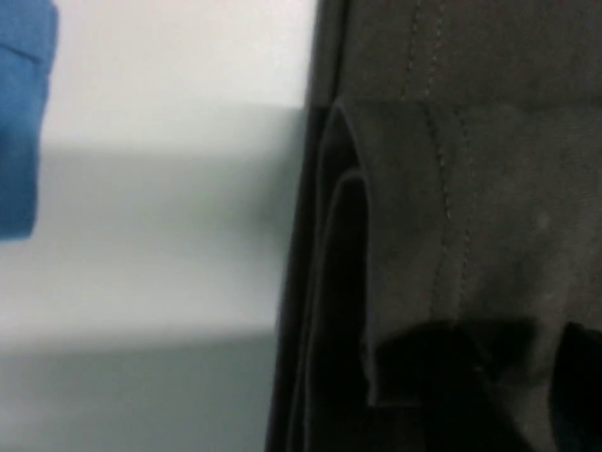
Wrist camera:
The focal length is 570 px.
Input: If I'm looking through this camera, how far away is the surface at x=237, y=85, in centimetres? Round it.
Output: ~13 centimeters
Input: The surface at x=503, y=21 nearer to the lens than the surface at x=414, y=319? Return a boolean.
Output: false
Input: What's the depth to the surface at x=184, y=165, in centimetres? Round it.
Output: ~13 centimeters
Input: Work out how far the surface at x=202, y=304 is from the camera's viewpoint. [centimetres] Round it.
Output: ~14 centimeters
Input: How far back from the lens is the surface at x=192, y=91, in centimetres? Round it.
Output: ~13 centimeters
Input: How far do you reckon the surface at x=503, y=21 is from the surface at x=237, y=85, in centimetres? Round it.
Output: ~6 centimeters
